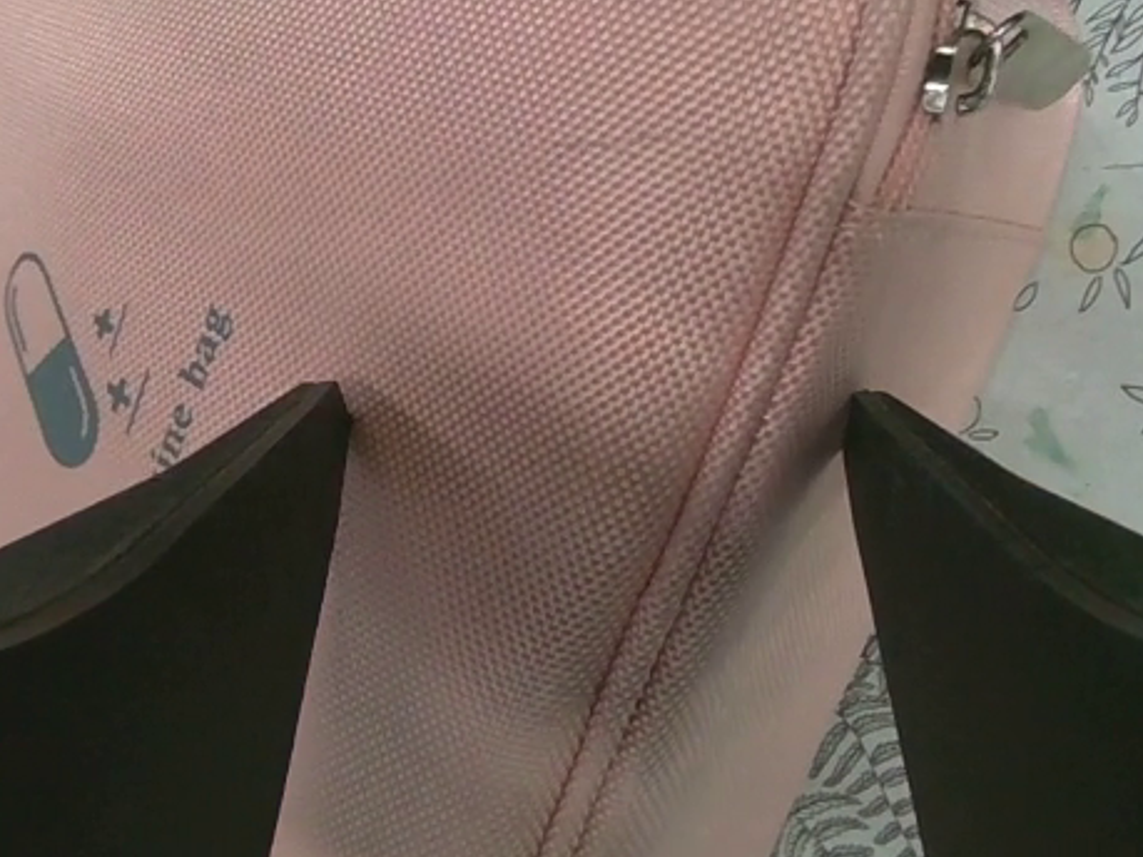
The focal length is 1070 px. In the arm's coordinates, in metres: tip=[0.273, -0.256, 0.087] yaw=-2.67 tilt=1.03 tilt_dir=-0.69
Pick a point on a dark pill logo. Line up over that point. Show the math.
Dark pill logo: pixel (48, 357)
Where the gripper would land: (599, 410)
Gap right in the picture ≈ -0.102 m
Gap up in the picture ≈ 0.005 m
Picture right, in the arm's axes = (cos(yaw), sin(yaw)) = (cos(-2.67), sin(-2.67)) = (-0.891, -0.454)
Picture up, in the arm's axes = (-sin(yaw), cos(yaw)) = (0.454, -0.891)
Move = gap right × picture right + gap up × picture up = -0.102 × (-0.891, -0.454) + 0.005 × (0.454, -0.891) = (0.093, 0.042) m
Goal = tip + move = (0.273, -0.256) + (0.093, 0.042) = (0.366, -0.214) m
Length of the move = √(0.093² + 0.042²) = 0.102 m
Lined up before the move (within 0.02 m)? 0.102 ≥ 0.02, so no
